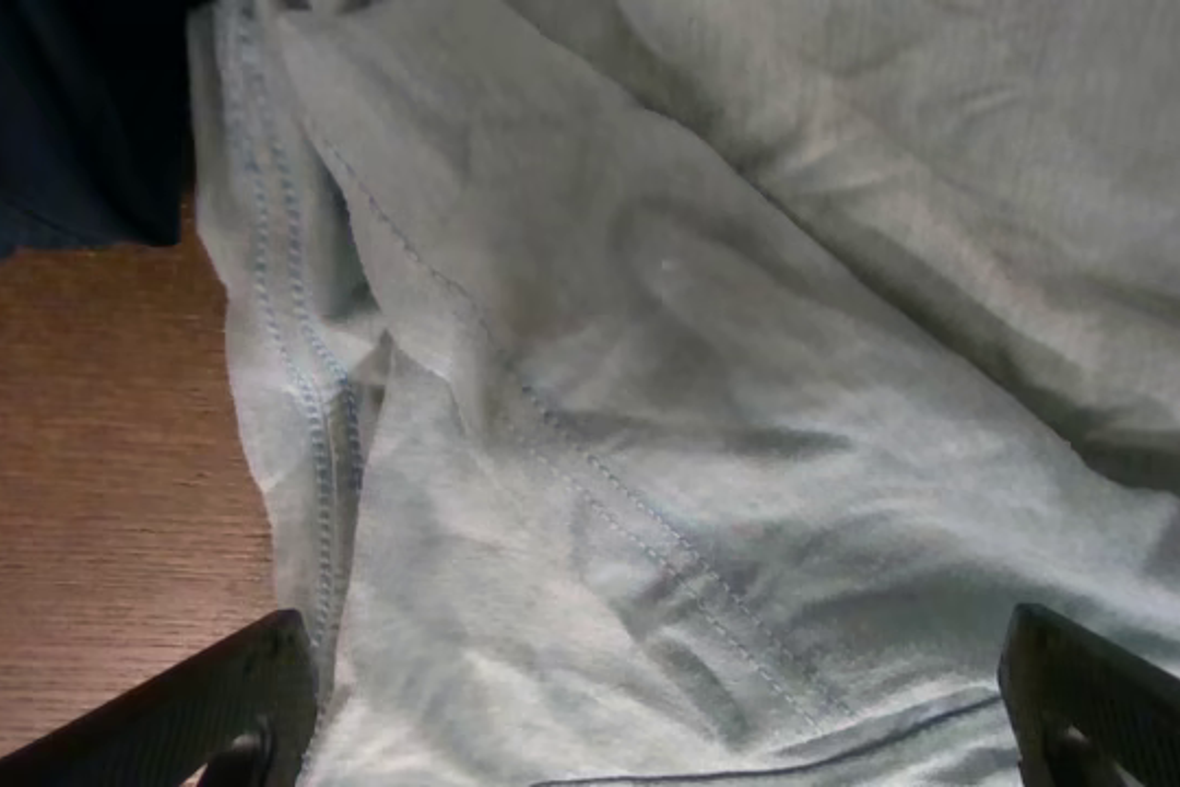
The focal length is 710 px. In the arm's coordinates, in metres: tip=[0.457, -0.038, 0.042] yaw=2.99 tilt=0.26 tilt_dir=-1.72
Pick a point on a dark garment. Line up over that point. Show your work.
Dark garment: pixel (77, 116)
Where the gripper would land: (658, 530)
Error right in the picture: about -0.085 m
Error up in the picture: about 0.070 m
Picture right, in the arm's axes = (cos(yaw), sin(yaw)) = (cos(2.99), sin(2.99)) = (-0.989, 0.151)
Picture up, in the arm's axes = (-sin(yaw), cos(yaw)) = (-0.151, -0.989)
Move = error right * picture right + error up * picture up = -0.085 * (-0.989, 0.151) + 0.070 * (-0.151, -0.989) = (0.073, -0.082) m
New position = tip + move = (0.457, -0.038) + (0.073, -0.082) = (0.530, -0.120) m
Distance to move = sqrt(0.073^2 + (-0.082)^2) = 0.110 m
Lined up already (within 0.02 m)? 0.110 >= 0.02, so no
